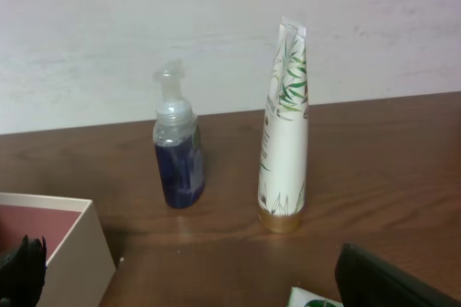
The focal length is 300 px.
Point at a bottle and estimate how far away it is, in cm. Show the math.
Position in the image: (176, 135)
Endpoints: (154, 138), (197, 131)
Span in pixels = √((197 - 154)² + (138 - 131)²) = 44 px
True span ≈ 5.1 cm
Depth = focal length · true span / span in pixels = 300 · 5.1 / 44 = 34.8 cm
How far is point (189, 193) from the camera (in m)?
0.36
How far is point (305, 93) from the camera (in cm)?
24.9
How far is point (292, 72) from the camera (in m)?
0.24
